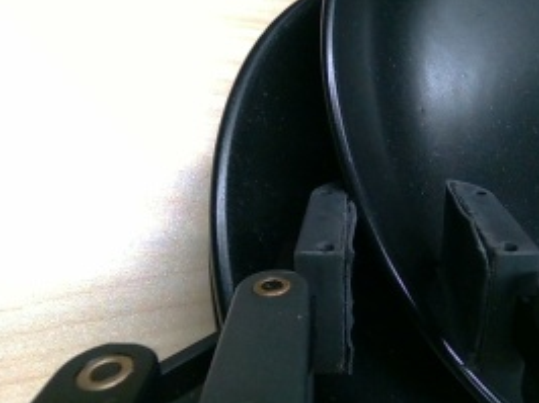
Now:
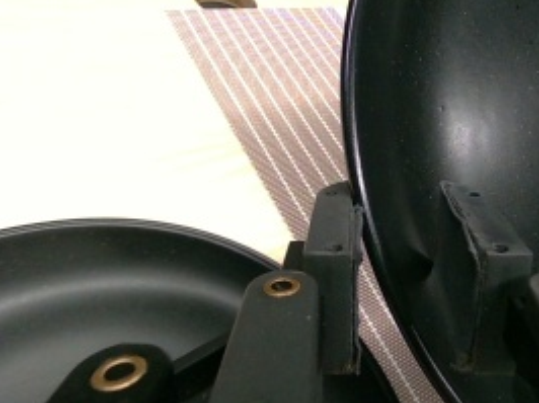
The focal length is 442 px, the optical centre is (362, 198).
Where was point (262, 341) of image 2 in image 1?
on the gripper
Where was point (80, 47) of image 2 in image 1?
out of view
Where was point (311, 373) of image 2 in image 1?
on the gripper
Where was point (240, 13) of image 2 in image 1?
out of view
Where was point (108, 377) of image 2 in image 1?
on the gripper
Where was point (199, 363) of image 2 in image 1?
on the gripper
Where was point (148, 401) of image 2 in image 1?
on the gripper
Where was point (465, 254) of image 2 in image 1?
on the gripper
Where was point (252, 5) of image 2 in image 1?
out of view
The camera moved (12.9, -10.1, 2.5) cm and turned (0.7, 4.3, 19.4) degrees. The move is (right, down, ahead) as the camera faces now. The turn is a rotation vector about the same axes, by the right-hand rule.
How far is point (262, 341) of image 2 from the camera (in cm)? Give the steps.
Same point in image 1: it moves with the camera, so can't triangulate
Depth by eye ≈ 5.9 cm
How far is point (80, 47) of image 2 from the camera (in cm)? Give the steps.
Same point in image 1: out of view, so can't triangulate
Depth by eye ≈ 26.6 cm
